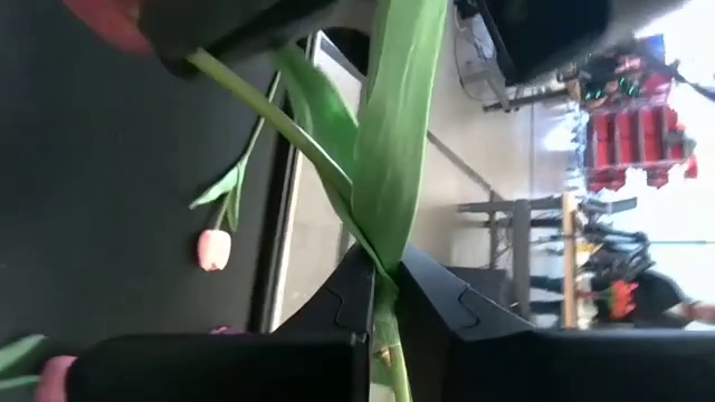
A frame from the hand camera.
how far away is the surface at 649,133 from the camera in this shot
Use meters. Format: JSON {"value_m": 4.201}
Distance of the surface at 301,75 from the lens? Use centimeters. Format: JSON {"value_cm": 11.5}
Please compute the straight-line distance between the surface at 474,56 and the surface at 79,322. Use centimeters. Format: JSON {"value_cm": 366.7}
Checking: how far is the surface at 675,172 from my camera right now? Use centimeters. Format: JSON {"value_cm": 393.8}
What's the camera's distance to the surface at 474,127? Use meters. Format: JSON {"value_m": 3.347}
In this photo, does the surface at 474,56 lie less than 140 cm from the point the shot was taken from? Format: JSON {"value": false}
